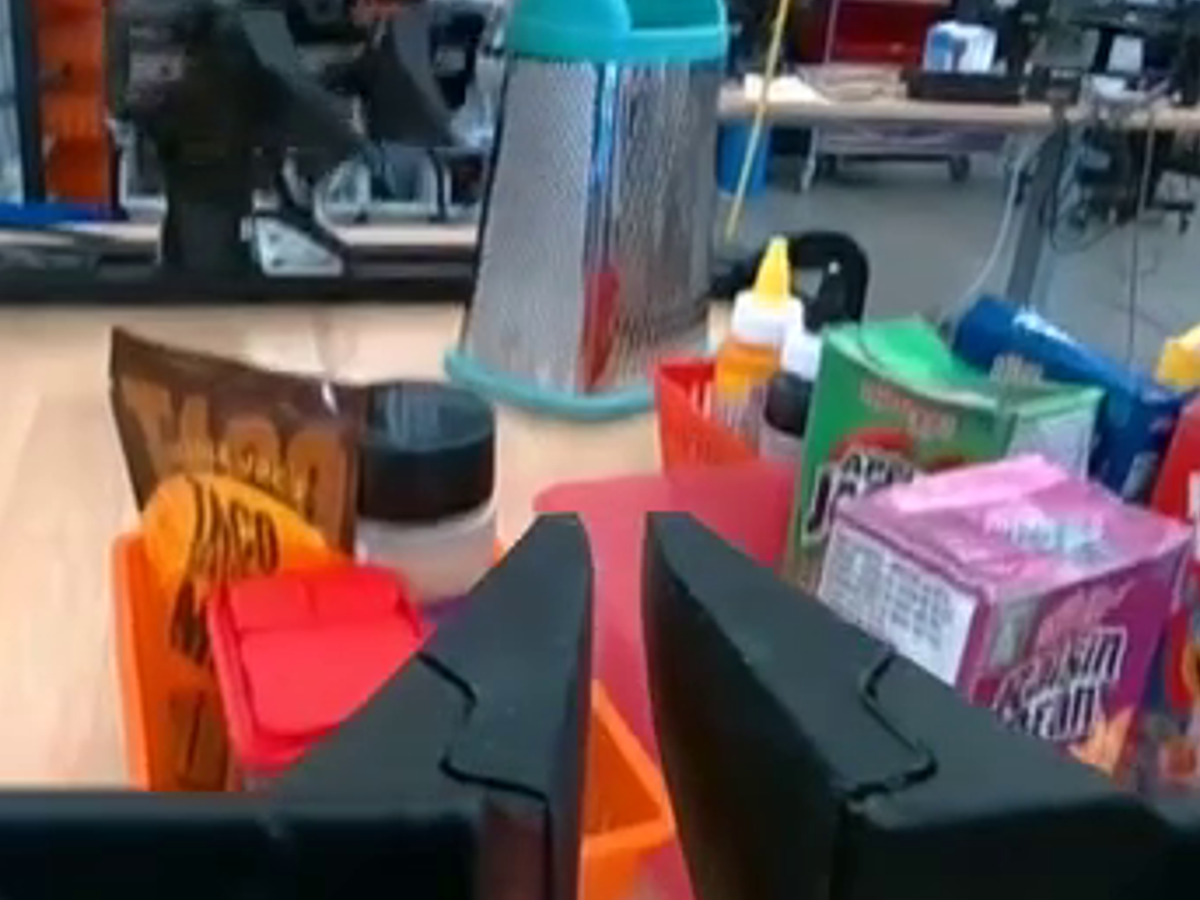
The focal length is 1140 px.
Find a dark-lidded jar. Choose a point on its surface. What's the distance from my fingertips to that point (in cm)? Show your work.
Where the fingertips would meet: at (610, 557), depth: about 10.9 cm
Dark-lidded jar: at (421, 457), depth: about 27.8 cm
Forward = object depth - fingertip depth = 27.8 - 10.9 = 16.9 cm
Right of the fingertips: about -3.0 cm
Down from the fingertips: about 0.4 cm
Total distance = sqrt(forward^2 + right^2 + down^2) = sqrt(16.9^2 + (-3.0)^2 + 0.4^2) = 17.2 cm
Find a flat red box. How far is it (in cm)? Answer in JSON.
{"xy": [292, 646], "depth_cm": 24.8}
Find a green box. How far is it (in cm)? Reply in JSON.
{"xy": [904, 446], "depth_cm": 34.0}
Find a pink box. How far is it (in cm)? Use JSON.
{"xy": [995, 604], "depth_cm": 21.4}
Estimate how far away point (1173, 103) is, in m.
2.64
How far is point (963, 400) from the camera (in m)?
0.32
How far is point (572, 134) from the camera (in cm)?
54.8
